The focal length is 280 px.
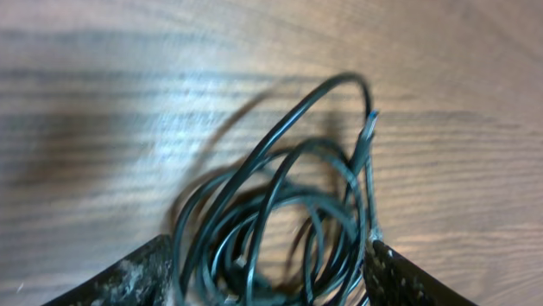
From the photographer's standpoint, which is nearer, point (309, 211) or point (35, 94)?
point (35, 94)

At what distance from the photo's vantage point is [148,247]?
0.083m

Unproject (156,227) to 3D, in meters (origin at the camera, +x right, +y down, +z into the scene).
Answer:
(-0.058, 0.038, 0.141)

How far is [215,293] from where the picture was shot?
14.7cm

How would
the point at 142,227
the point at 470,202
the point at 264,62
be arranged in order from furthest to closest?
the point at 470,202 > the point at 264,62 > the point at 142,227

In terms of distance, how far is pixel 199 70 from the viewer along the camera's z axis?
0.147 metres

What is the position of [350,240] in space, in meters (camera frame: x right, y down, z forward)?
(0.052, 0.058, 0.184)

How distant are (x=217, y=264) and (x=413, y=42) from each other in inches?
8.70

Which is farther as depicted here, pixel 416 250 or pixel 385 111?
pixel 416 250

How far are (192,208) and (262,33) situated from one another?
10.6cm

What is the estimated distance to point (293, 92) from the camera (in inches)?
6.89

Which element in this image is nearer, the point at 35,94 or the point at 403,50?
the point at 35,94

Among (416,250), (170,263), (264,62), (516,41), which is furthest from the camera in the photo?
(516,41)

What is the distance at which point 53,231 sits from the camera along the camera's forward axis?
0.398 feet

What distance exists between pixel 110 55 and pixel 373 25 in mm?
174

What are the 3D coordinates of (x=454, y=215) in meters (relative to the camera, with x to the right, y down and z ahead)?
(0.179, 0.061, 0.271)

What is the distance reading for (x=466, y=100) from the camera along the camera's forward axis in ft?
0.881

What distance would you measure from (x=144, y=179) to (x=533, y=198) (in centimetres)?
45.6

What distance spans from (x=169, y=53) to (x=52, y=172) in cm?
7.5

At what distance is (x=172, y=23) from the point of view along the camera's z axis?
0.139 metres

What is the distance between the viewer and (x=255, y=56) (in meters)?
0.161

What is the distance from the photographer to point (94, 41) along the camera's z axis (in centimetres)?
12.4

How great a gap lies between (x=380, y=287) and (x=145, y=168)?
0.113 m
